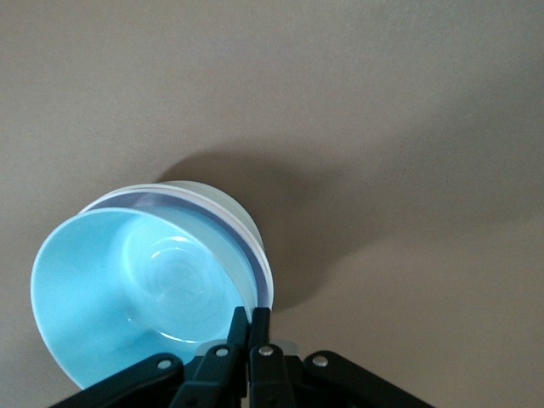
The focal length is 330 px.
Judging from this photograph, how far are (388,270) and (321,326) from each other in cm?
6.4

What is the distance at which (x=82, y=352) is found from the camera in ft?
0.570

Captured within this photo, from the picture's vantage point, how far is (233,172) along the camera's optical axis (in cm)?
20.6

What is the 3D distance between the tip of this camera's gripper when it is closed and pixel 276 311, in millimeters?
74

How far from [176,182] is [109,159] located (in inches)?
1.93

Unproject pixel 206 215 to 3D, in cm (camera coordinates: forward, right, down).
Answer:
(16.5, -3.4, 0.5)

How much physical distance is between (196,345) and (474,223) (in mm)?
190

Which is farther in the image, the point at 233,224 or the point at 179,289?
the point at 179,289

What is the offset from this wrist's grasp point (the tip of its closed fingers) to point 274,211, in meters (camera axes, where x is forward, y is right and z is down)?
(0.048, 0.011, -0.056)

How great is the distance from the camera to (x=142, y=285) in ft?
0.670

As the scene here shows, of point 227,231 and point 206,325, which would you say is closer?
point 227,231

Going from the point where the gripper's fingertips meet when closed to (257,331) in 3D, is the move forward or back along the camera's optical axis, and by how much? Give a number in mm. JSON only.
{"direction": "back", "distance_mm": 29}

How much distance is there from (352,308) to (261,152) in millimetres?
125

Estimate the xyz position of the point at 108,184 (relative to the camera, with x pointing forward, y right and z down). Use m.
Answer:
(0.215, -0.109, -0.013)

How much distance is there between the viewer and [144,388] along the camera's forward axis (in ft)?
0.322

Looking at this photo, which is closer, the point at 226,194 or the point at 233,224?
the point at 233,224

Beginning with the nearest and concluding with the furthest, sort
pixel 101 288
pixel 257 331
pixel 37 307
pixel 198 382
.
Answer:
pixel 198 382, pixel 257 331, pixel 37 307, pixel 101 288

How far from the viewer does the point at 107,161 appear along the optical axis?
8.28 inches

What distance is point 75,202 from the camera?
222 mm

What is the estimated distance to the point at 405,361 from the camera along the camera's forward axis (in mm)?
239

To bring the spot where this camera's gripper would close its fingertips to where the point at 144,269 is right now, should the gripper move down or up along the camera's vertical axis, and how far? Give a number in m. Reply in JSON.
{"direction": "up", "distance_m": 0.021}

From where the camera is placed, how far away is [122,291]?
0.202 meters

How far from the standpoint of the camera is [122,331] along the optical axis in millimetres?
195

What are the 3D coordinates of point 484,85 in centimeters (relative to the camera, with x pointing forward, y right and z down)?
(17.6, 11.4, -6.5)

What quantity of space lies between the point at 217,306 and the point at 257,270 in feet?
0.161

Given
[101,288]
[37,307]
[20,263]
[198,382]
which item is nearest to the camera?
[198,382]
